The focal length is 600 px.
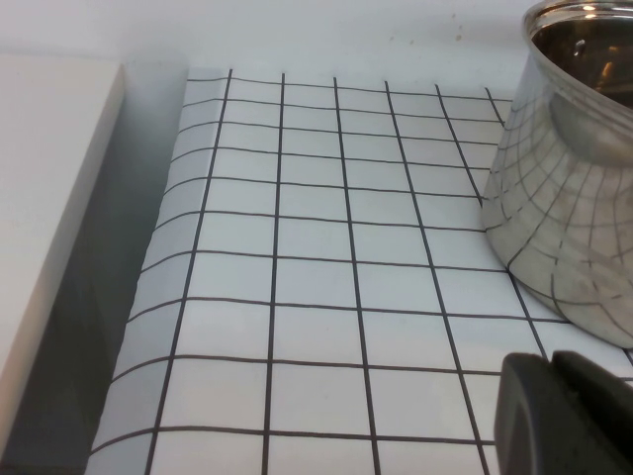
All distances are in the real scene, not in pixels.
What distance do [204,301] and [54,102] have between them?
10.90 inches

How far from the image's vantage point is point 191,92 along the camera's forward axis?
1.770ft

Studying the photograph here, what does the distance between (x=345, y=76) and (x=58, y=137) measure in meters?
0.27

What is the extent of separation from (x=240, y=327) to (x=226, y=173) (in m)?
0.15

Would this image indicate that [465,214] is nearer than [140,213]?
Yes

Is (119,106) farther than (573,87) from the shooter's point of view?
Yes

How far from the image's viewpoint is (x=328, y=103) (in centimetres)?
54.2

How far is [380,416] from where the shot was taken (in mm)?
285

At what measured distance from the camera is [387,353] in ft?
1.03

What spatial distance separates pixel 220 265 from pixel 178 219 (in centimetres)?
5.8

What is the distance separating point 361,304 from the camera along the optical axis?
0.34m

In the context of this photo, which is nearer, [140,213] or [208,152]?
[208,152]

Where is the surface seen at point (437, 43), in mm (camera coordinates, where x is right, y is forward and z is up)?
(118, 571, 192)

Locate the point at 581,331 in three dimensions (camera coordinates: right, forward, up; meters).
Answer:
(0.152, 0.343, -0.049)

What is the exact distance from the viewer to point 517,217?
1.173ft

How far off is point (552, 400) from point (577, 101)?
0.24 meters

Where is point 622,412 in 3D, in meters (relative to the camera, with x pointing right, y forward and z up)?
(0.045, 0.088, -0.024)

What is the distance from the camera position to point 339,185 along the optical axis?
0.44 metres

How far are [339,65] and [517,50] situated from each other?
0.562 ft

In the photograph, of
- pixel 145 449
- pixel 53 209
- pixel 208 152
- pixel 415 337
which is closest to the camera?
pixel 145 449

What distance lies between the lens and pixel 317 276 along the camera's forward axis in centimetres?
35.7

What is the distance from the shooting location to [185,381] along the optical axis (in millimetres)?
289

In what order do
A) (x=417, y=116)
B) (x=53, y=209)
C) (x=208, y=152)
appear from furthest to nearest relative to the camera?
(x=417, y=116), (x=208, y=152), (x=53, y=209)
